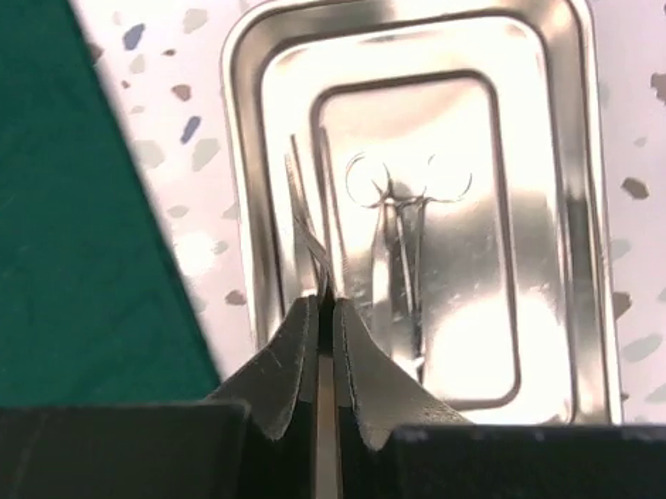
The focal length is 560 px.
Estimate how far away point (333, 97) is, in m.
0.28
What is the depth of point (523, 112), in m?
0.28
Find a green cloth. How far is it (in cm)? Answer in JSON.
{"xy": [26, 285], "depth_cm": 30.8}
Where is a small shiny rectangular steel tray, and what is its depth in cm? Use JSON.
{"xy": [415, 128], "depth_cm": 28.2}
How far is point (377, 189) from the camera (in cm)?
28.6
